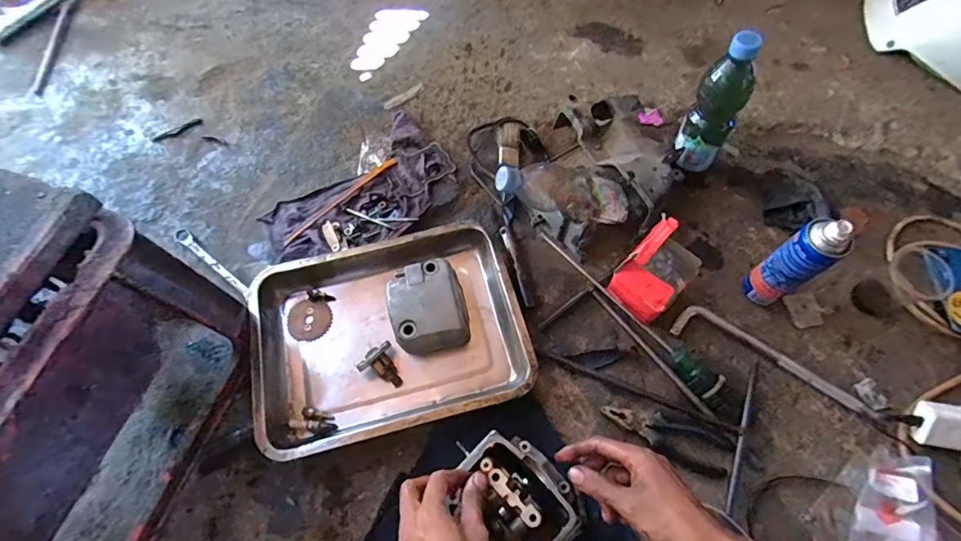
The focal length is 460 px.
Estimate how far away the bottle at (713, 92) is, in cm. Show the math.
Edge pixels: (754, 30), (684, 170)
True span parallel to the image plane ≈ 21.7 cm
Span in the image = √((754 - 684)² + (170 - 30)²) = 157 px
Depth = focal length · true span / span in the image = 460 · 21.7 / 157 = 63.6 cm
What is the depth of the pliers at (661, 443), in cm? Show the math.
Edge pixels: (608, 418), (725, 468)
True span parallel to the image plane ≈ 15.8 cm
Span in the image = √((725 - 608)² + (468 - 418)²) = 127 px
Depth = focal length · true span / span in the image = 460 · 15.8 / 127 = 57.2 cm
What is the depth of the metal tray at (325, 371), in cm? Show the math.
Edge pixels: (251, 382), (521, 307)
True span parallel to the image plane ≈ 38.1 cm
Span in the image = √((521 - 251)² + (382 - 307)²) = 280 px
Depth = focal length · true span / span in the image = 460 · 38.1 / 280 = 62.6 cm
